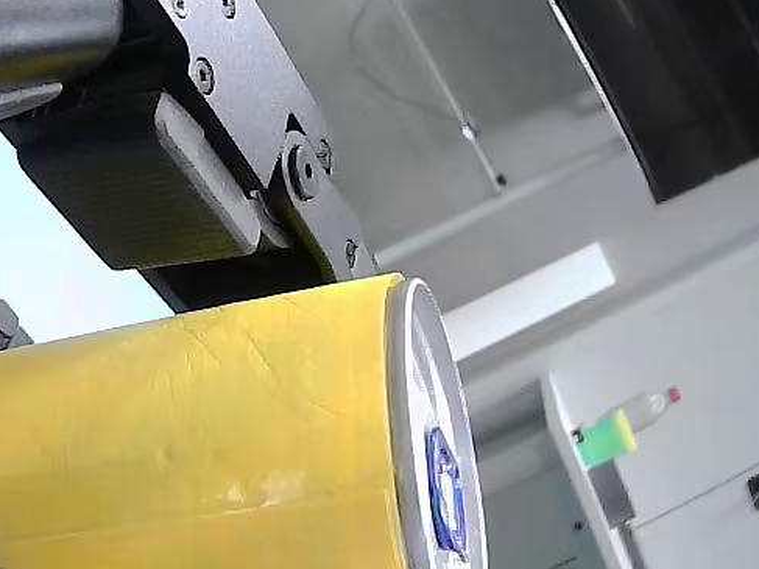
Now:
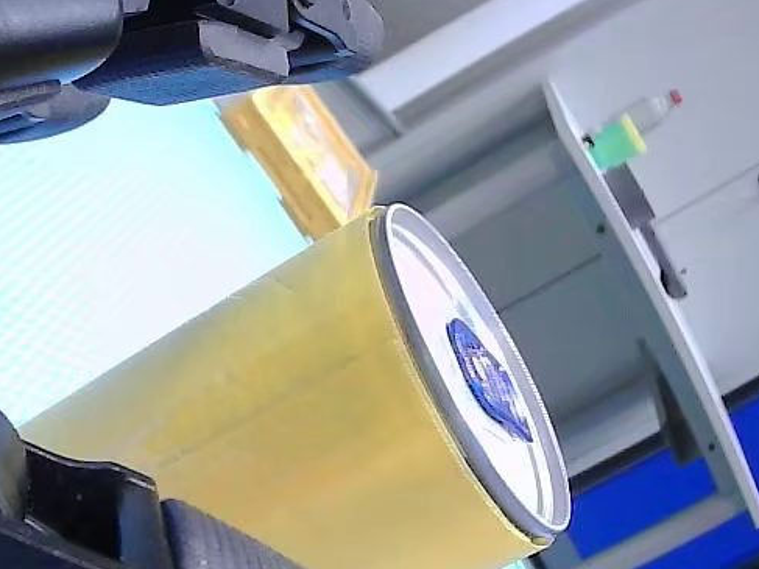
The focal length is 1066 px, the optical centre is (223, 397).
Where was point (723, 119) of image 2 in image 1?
[720, 420]
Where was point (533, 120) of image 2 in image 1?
[525, 416]
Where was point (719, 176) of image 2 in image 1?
[707, 480]
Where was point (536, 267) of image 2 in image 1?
[509, 564]
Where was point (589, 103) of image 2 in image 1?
[586, 400]
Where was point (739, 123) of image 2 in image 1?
[735, 425]
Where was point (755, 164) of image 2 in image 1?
[747, 468]
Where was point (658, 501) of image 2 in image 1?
out of view
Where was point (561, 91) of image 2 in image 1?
[558, 383]
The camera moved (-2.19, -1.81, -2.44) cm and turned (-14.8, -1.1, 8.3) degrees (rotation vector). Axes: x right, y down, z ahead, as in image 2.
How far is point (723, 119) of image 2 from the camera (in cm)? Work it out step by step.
Match in image 1: (720, 420)
Lens distortion: too large to triangulate
Depth by eye: about 213.7 cm
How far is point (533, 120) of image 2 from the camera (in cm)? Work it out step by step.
Match in image 1: (525, 416)
Lens distortion: too large to triangulate
Depth by eye: about 232.2 cm
